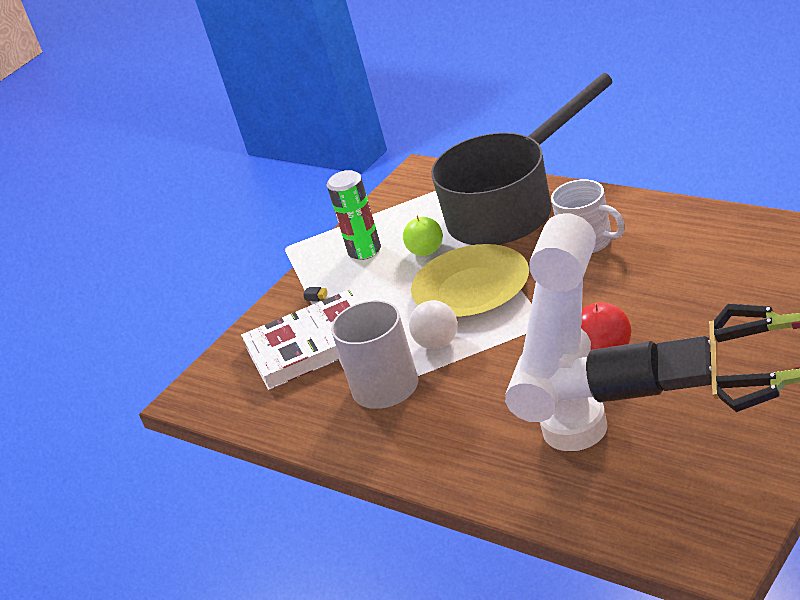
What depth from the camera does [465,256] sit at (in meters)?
2.09

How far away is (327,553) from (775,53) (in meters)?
1.91

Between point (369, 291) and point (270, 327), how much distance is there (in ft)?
0.53

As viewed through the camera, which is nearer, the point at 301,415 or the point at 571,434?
the point at 571,434

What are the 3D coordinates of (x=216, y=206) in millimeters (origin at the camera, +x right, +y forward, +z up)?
(-482, 3734, 246)

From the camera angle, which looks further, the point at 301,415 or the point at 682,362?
the point at 301,415

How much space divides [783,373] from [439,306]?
527mm

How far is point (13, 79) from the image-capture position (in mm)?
4742

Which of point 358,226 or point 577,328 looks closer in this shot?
point 577,328

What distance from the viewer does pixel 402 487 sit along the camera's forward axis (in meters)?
1.75

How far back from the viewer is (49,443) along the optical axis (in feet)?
10.08

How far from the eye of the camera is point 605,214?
2.03 meters

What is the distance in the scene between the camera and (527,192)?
6.850 feet

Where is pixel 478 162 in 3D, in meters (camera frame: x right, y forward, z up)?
(0.123, 2.224, 0.215)

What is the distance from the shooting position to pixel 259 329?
204.5 cm

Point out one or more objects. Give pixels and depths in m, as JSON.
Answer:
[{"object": "pot", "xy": [498, 170], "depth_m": 2.233}, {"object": "plug", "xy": [315, 293], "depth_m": 2.103}]

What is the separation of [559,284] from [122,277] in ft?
7.11

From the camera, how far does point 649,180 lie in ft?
11.00
